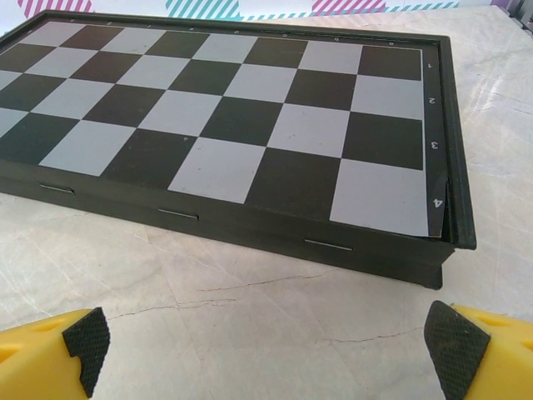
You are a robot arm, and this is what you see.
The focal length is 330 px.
what's the forward distance to the black-and-white checkered board at (234, 142) from the fingertips along the tool axis
No need to be exact.
4 inches more.
Check the wrist cam and decide if the hand goes up or down to aim at the black-and-white checkered board at (234, 142).
Up, in the image.
